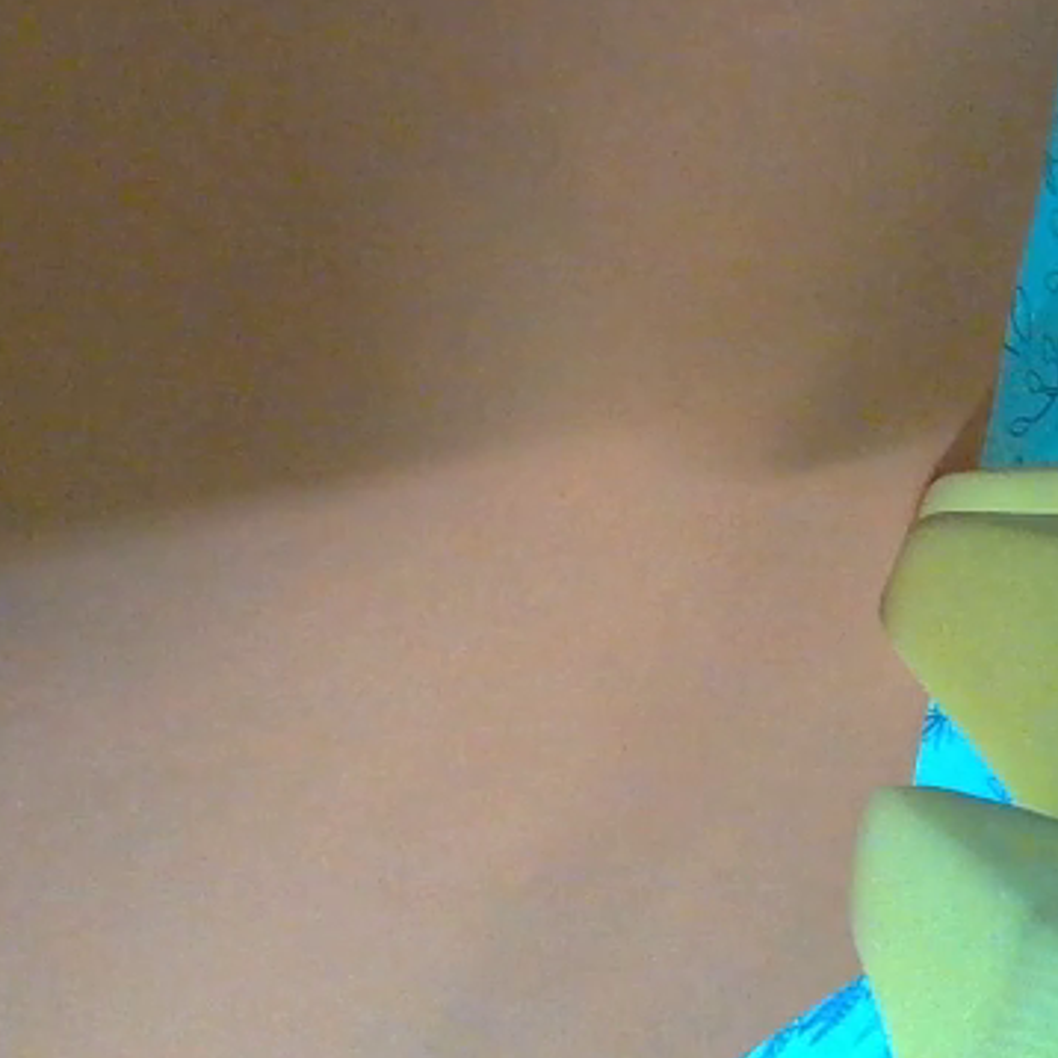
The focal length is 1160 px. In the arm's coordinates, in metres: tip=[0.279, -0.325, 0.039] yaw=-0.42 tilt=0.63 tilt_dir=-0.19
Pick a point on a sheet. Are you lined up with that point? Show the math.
Sheet: at (291, 317)
Spot straight below the gripper: (250, 737)
Offset right in the image ≈ 0.005 m
Offset up in the image ≈ 0.040 m
Image right, in the arm's axes = (cos(yaw), sin(yaw)) = (cos(-0.42), sin(-0.42)) = (0.913, -0.408)
Image up, in the arm's axes = (-sin(yaw), cos(yaw)) = (0.408, 0.913)
Move = offset right · image right + offset up · image up = 0.005 · (0.913, -0.408) + 0.040 · (0.408, 0.913) = (0.021, 0.034) m
Target = tip + move = (0.279, -0.325) + (0.021, 0.034) = (0.300, -0.291) m
Distance to move = √(0.021² + 0.034²) = 0.040 m
Lined up (within 0.02 m)? 0.040 ≥ 0.02, so no
